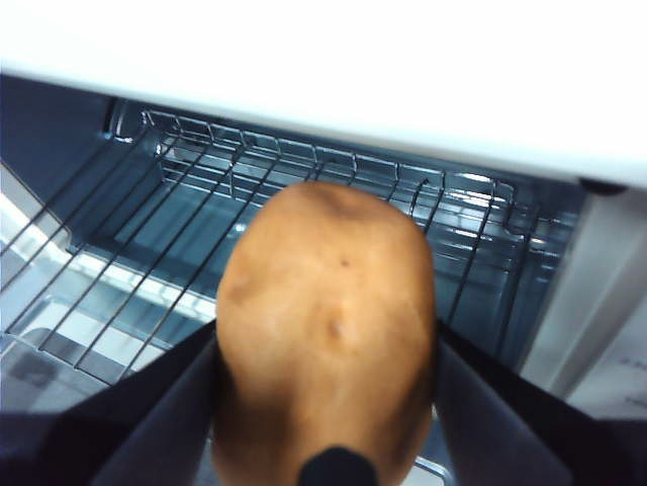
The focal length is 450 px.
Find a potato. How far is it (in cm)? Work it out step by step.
Location: (327, 313)
Edges: (217, 332), (433, 339)
Span in pixels = √((433 − 217)² + (339 − 332)²) = 216 px
Physical span ≈ 5.2 cm
Distance from the camera = focal length × physical span / span in pixels = 450 × 5.2 / 216 = 10.8 cm
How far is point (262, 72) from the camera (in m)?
0.092
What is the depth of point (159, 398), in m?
0.087
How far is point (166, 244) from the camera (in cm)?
31.0
